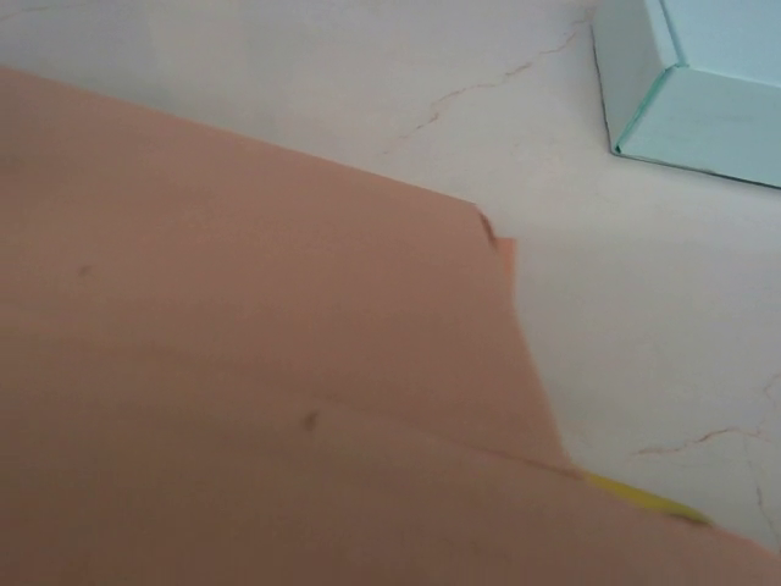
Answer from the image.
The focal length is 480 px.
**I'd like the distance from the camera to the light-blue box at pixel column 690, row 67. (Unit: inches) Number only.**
6.7

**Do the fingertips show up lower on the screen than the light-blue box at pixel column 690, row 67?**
yes

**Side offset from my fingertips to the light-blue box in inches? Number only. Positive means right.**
4.2

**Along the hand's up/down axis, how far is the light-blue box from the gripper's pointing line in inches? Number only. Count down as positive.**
-2.7

